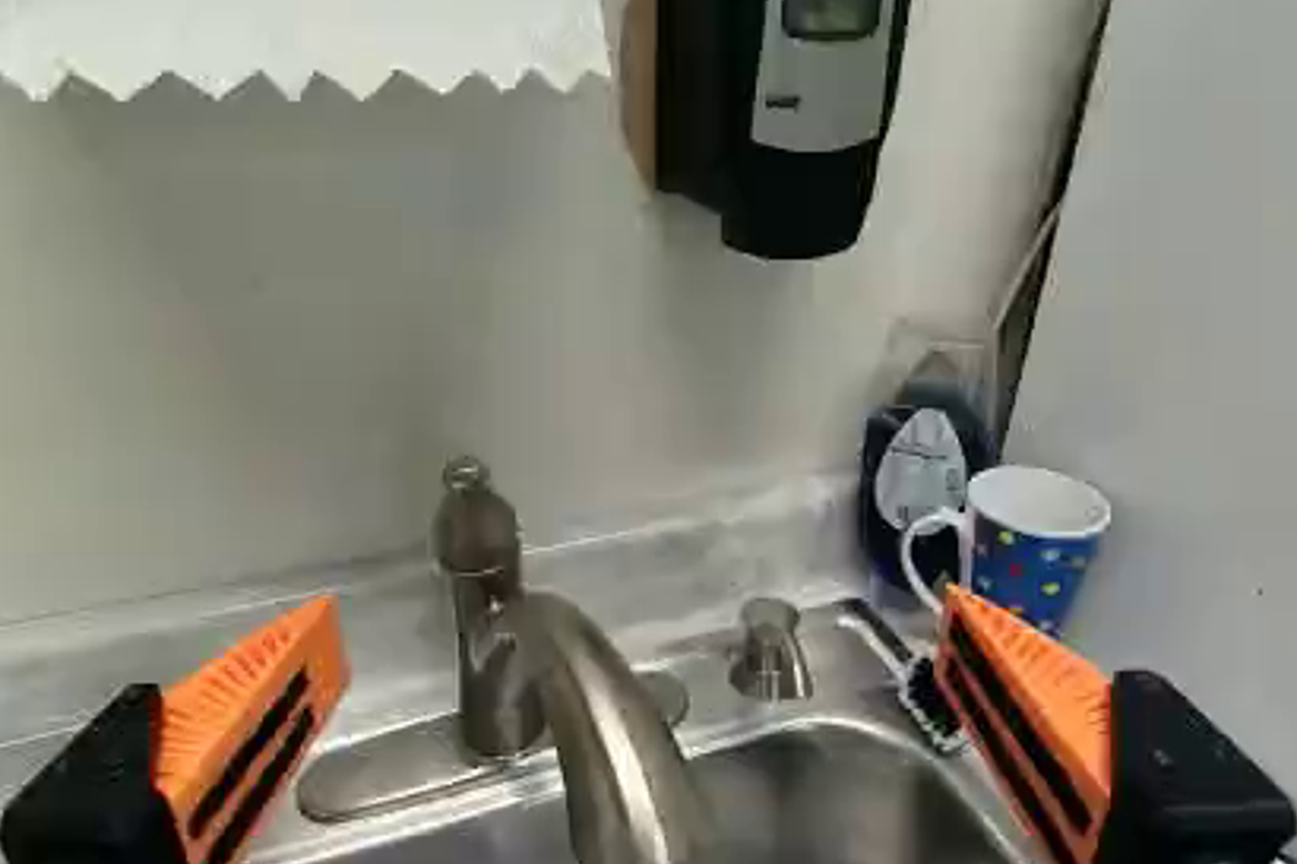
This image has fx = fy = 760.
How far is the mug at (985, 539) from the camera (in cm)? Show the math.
Real span ≈ 12.4 cm
Edges: (910, 525), (1090, 559)
Apparent span = √((1090 − 910)² + (559 − 525)²) = 183 px
Depth = focal length × real span / apparent span = 760 × 12.4 / 183 = 51.5 cm
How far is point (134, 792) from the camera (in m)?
0.11
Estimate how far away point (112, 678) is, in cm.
48.9
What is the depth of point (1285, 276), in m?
0.39
